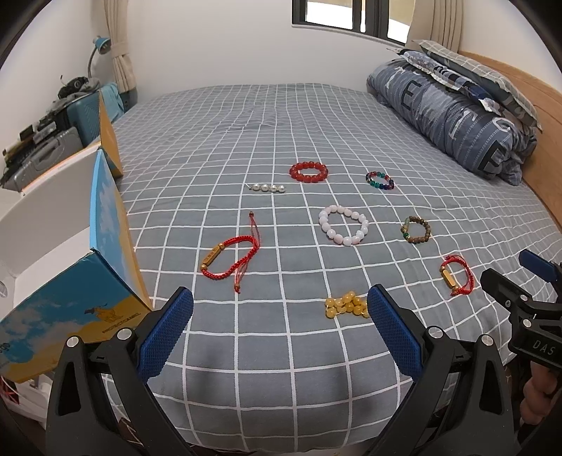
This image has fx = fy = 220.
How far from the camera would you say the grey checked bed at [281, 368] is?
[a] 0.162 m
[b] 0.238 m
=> a
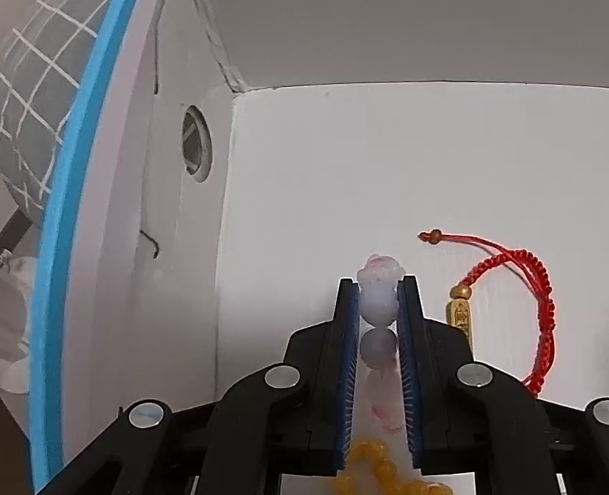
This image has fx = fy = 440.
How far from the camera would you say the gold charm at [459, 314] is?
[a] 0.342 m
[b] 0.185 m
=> b
